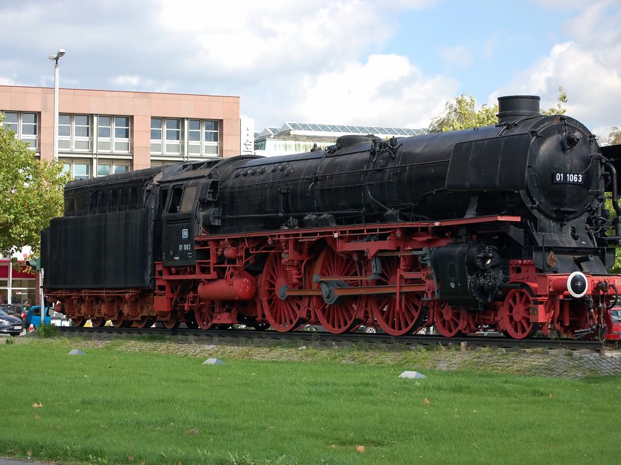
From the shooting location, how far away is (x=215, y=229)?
2457 centimetres

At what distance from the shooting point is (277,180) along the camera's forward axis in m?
23.0

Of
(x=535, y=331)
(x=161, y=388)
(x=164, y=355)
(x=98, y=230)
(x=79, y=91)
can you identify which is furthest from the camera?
(x=79, y=91)

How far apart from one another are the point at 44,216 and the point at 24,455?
28603 millimetres

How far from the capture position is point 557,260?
17.3 meters

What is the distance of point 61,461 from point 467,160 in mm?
10973

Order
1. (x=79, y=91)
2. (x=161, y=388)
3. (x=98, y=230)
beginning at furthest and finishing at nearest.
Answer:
(x=79, y=91) → (x=98, y=230) → (x=161, y=388)

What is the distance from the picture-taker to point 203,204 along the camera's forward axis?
80.1 ft

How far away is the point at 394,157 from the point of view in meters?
20.2

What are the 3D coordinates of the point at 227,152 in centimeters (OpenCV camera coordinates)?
(-595, -578, 6443)

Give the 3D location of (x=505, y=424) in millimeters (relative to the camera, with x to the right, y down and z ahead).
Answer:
(2207, 2180, 10112)

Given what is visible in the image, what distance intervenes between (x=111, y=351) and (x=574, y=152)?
39.1 ft

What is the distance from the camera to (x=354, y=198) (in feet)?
68.7

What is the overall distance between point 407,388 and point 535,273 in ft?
16.0

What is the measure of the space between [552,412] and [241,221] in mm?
14115

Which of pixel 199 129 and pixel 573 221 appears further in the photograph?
pixel 199 129

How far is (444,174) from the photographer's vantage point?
61.4 feet

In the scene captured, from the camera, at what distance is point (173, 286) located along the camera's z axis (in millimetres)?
25053

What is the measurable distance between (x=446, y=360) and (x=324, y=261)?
5.84 m

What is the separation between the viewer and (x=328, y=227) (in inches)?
817

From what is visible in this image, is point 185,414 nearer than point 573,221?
Yes

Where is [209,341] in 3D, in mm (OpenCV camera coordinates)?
(-2508, 2722, 22353)

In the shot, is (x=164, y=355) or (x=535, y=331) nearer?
(x=535, y=331)
